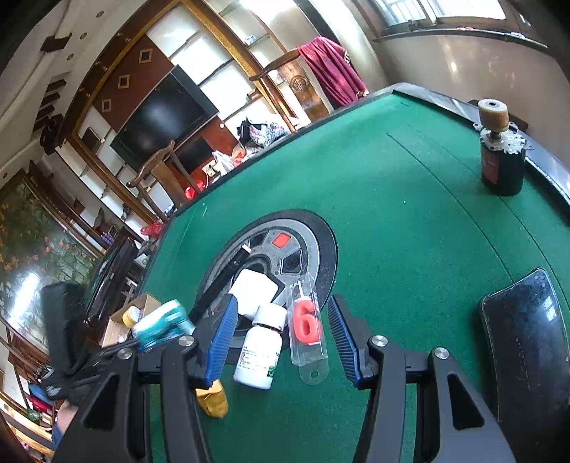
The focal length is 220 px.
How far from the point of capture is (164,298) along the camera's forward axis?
1.297ft

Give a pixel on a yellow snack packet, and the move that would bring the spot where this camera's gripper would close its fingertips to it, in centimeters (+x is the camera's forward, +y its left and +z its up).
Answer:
(214, 399), offset (3.5, 6.7, -11.6)

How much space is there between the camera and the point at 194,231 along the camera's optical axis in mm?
516

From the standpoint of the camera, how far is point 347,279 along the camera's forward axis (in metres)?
0.20

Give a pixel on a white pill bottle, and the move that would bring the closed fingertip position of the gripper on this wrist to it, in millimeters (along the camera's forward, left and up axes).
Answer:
(262, 351), offset (40, 18, -56)

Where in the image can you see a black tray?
(527,338)

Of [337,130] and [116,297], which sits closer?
[337,130]

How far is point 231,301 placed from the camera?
0.347ft

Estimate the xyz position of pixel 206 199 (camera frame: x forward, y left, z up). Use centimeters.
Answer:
(62.0, 22.6, 12.4)

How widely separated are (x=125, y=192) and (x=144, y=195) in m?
2.04

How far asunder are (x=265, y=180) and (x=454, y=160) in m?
0.36

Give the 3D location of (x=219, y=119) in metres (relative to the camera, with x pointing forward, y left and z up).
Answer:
(1.900, 0.627, 1.228)

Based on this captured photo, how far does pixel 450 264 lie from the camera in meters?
0.15

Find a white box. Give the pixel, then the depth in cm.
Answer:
(253, 290), 22.9 cm

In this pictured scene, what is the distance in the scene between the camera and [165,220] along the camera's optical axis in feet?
3.29

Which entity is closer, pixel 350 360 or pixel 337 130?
pixel 350 360

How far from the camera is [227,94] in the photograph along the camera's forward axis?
5.726 feet

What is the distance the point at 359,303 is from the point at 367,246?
0.06 m

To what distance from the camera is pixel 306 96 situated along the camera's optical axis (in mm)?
977

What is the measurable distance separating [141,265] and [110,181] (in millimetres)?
1247

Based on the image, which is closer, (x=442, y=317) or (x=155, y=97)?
(x=442, y=317)

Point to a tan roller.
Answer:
(501, 153)
